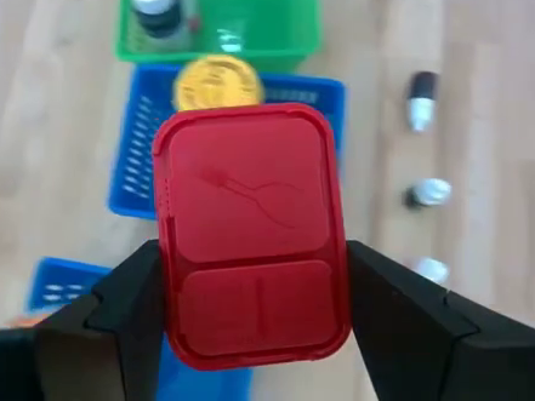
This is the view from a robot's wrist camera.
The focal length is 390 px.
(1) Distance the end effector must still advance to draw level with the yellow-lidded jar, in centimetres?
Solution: Around 13 cm.
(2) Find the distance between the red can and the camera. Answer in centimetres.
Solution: Around 9 cm.
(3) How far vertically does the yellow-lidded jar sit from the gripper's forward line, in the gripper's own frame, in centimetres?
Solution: 3 cm up.
